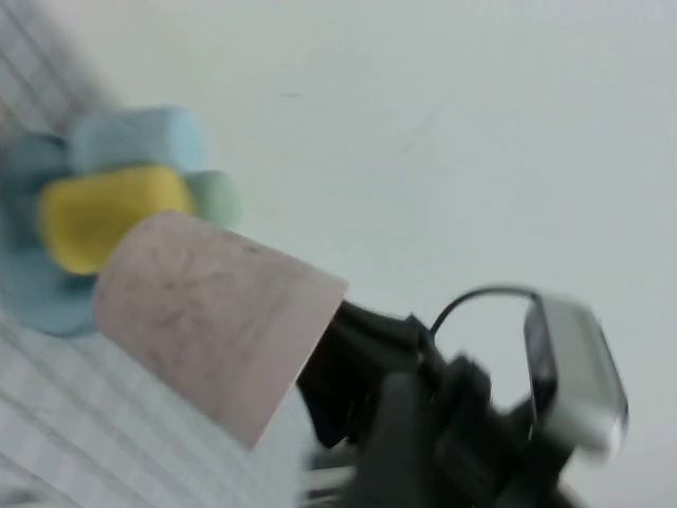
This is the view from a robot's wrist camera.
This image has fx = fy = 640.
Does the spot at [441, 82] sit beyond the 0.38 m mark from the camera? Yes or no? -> yes
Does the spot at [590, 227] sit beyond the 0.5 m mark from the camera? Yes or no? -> yes
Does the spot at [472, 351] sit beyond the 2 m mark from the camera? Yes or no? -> no
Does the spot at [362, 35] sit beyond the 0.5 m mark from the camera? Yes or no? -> yes
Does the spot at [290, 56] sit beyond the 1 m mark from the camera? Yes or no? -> no
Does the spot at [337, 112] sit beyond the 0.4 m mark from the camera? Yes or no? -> yes
